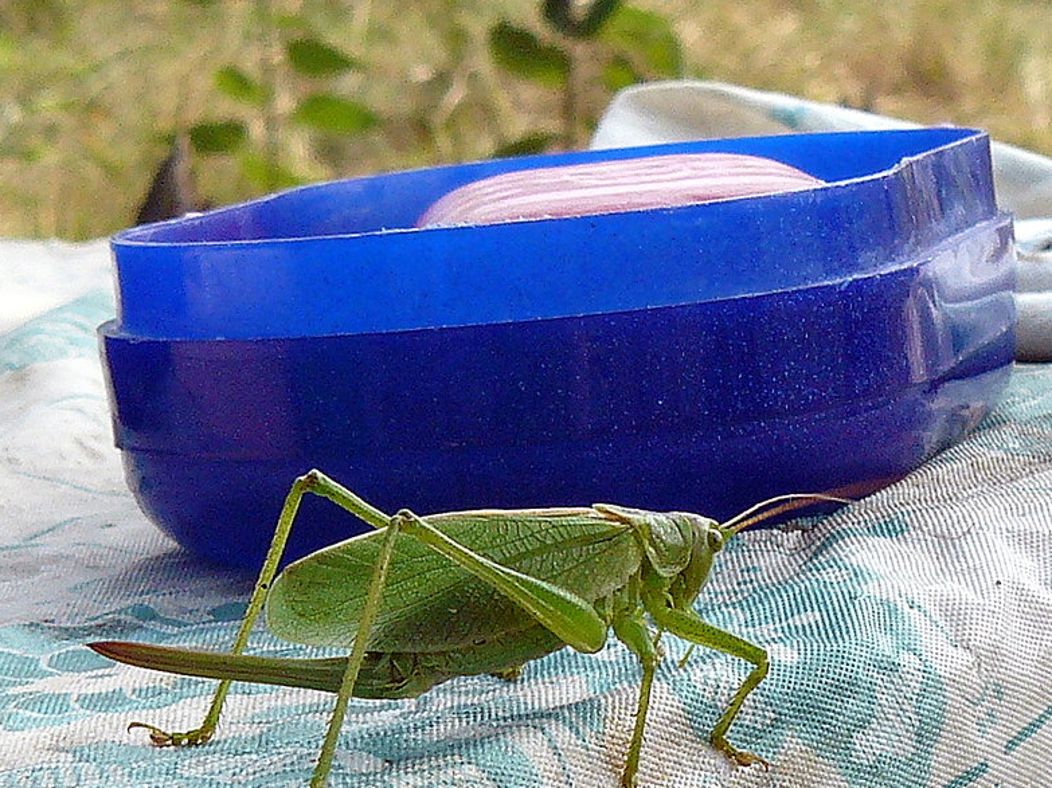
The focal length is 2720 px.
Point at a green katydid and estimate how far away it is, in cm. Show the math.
Position in the image: (469, 606)
Edge pixels: (96, 650), (830, 496)
Size in the image = √((830 − 96)² + (650 − 496)²) = 750 px
Real size ≈ 5.7 cm
Depth = focal length × real size ÷ size in the image = 2720 × 5.7 ÷ 750 = 20.7 cm
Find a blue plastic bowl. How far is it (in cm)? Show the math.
Position in the image: (559, 341)
Edge pixels: (114, 385), (1011, 296)
Size in the image = √((1011 − 114)² + (385 − 296)²) = 901 px
Real size ≈ 8.6 cm
Depth = focal length × real size ÷ size in the image = 2720 × 8.6 ÷ 901 = 26.0 cm
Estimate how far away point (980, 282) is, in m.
0.287
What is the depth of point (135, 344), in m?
0.266
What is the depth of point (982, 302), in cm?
28.7
